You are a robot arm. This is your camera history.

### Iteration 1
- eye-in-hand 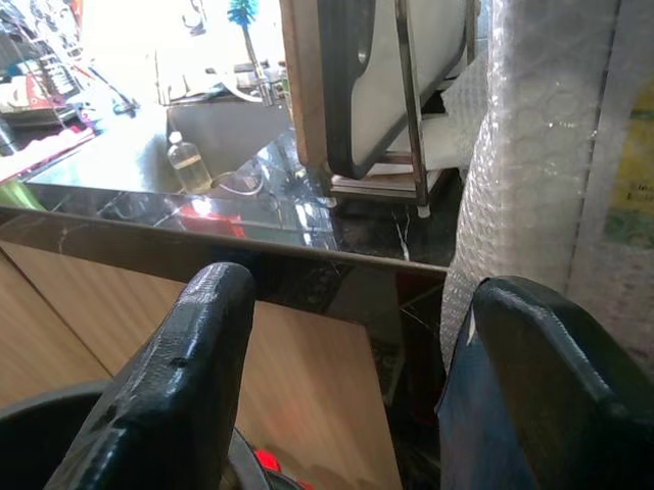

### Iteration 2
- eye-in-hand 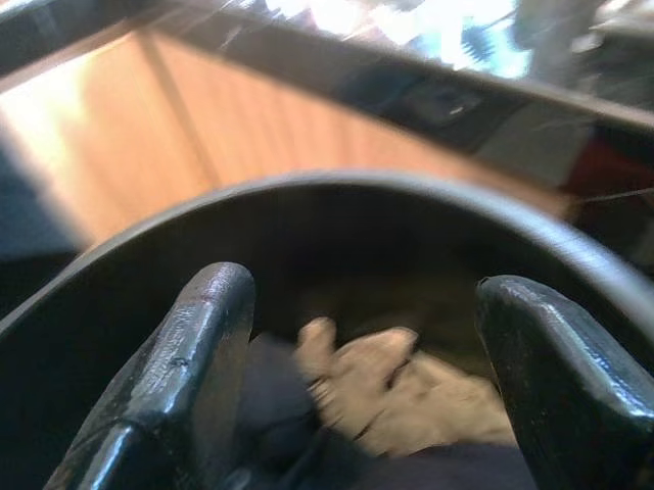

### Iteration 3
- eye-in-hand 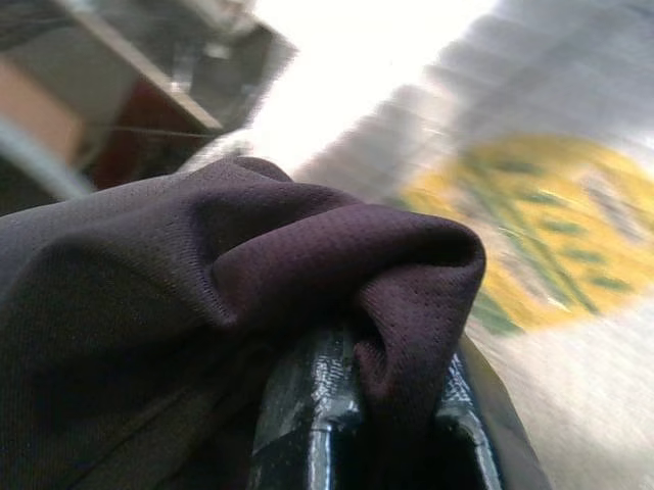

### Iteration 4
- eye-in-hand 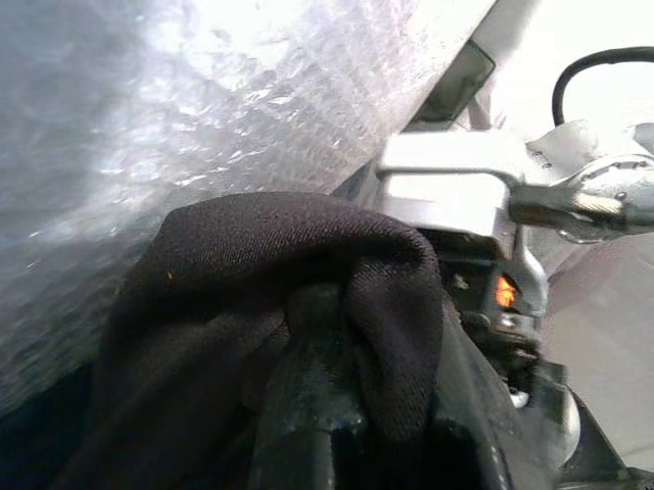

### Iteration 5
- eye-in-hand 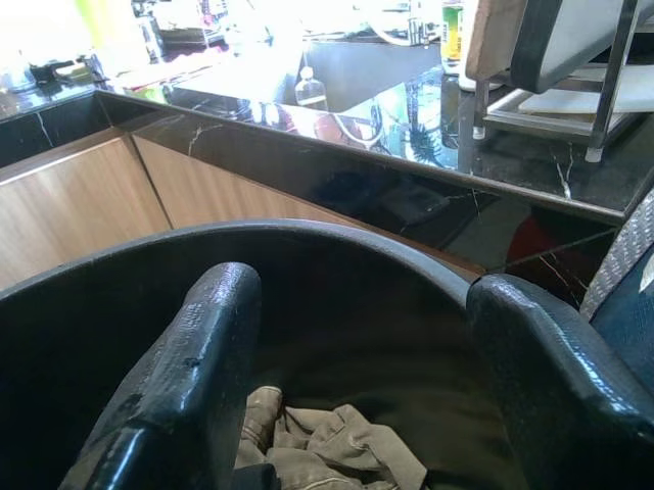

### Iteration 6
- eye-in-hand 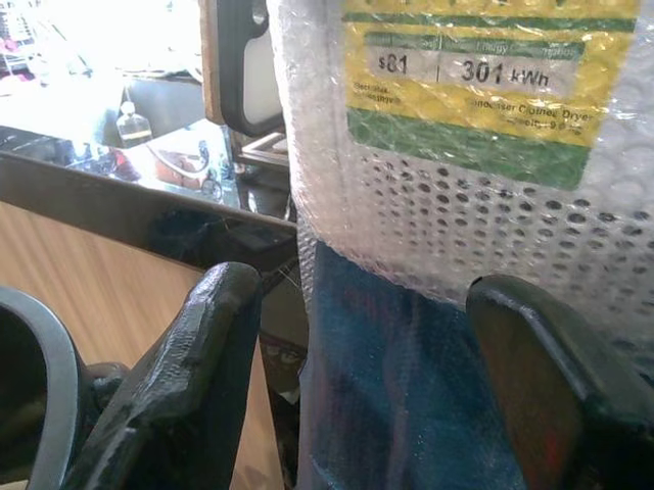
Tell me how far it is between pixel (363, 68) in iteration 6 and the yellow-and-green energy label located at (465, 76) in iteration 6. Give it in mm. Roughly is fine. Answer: 38
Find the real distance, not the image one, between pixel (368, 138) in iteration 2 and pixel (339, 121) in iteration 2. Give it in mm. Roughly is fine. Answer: 54
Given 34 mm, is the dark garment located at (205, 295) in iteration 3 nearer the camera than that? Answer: Nope.
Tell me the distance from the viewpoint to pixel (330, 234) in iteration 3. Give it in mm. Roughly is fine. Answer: 63
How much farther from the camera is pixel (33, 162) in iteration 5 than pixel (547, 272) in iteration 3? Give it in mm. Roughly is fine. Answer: 785
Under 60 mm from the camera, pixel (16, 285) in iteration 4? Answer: Nope.
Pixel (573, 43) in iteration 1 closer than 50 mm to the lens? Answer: Nope.
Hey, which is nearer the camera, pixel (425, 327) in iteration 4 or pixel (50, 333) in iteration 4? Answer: pixel (425, 327) in iteration 4
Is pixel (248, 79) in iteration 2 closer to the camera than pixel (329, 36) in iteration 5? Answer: Yep.
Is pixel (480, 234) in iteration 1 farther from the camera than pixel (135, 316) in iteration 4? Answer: Yep.
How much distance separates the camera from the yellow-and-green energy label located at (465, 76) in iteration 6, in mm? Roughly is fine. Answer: 127
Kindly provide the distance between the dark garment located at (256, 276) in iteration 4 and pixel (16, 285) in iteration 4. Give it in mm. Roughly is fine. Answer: 54
